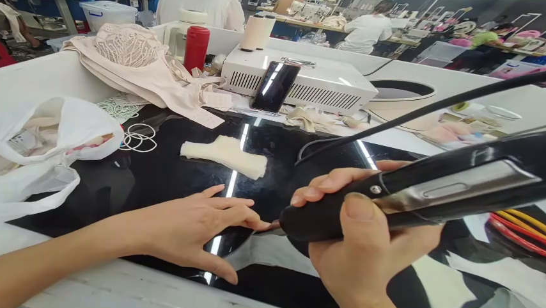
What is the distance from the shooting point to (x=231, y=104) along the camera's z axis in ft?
1.576

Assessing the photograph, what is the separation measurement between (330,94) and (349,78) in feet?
0.352

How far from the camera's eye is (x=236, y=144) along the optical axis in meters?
0.366

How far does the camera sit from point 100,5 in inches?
51.50

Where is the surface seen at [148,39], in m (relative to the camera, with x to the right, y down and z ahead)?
(-0.223, -0.285, 0.293)

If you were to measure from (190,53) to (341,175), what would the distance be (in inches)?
22.98

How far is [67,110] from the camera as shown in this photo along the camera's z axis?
145 millimetres

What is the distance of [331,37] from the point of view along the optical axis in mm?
3066

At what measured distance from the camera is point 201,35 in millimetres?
464

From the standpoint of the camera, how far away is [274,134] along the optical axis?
46.3cm

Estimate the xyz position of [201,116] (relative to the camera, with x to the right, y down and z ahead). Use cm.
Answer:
(-15.2, -10.9, 40.8)

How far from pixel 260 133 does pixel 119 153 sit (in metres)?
0.289

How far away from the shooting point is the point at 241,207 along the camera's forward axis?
0.795 feet

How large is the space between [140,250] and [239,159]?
0.218 m

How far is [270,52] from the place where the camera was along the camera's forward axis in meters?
0.619

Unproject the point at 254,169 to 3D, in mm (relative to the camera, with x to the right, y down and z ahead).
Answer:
(-33, 33, 345)
